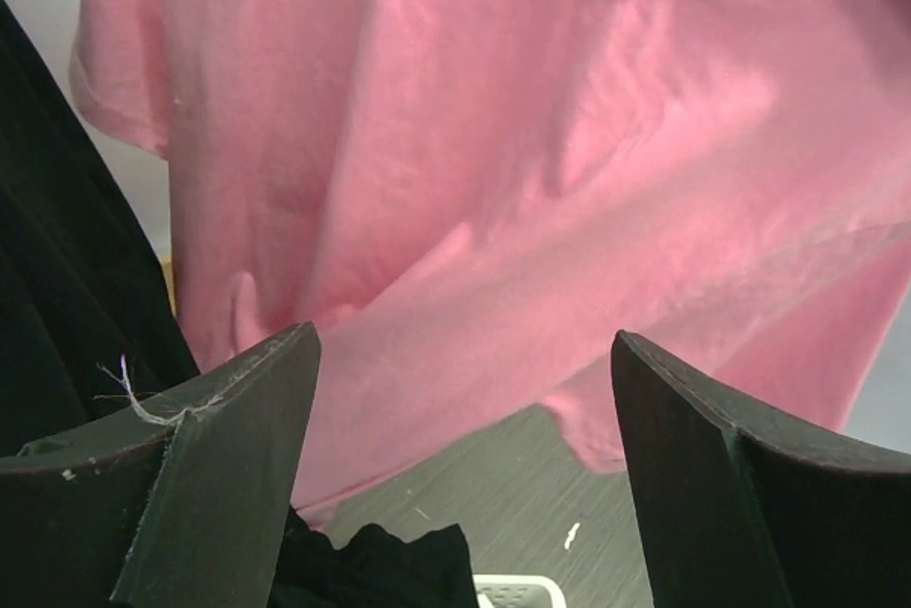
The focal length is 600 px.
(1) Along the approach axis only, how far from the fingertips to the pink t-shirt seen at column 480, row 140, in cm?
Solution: 12.7 centimeters ahead.
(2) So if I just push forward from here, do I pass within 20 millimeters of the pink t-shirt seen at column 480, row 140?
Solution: no
